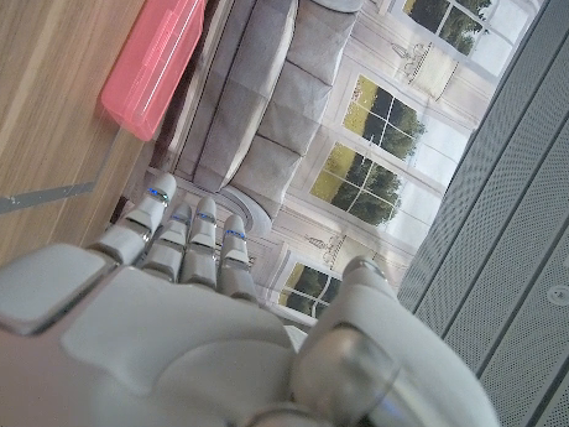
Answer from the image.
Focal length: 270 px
Camera distance of pixel 560,211 (millimetres)?

about 1350 mm

I want to know how far the pink box located at 154,64 is from the camera. I need it in millimetres.

about 334 mm

Checking: how far is pixel 457,6 from my camera right now (millimetres)?

about 883 mm

Not the pixel distance, the real one: how far is pixel 259,145 from the pink box located at 154,64 (millimetres)?

about 465 mm

What distance separates pixel 339,43 from the camera (millimetres)?

about 809 mm

Pixel 244,160 is how far from the camera (millimetres)?

about 789 mm

Compare pixel 259,145 with pixel 66,115: which one is closer to the camera?

pixel 66,115

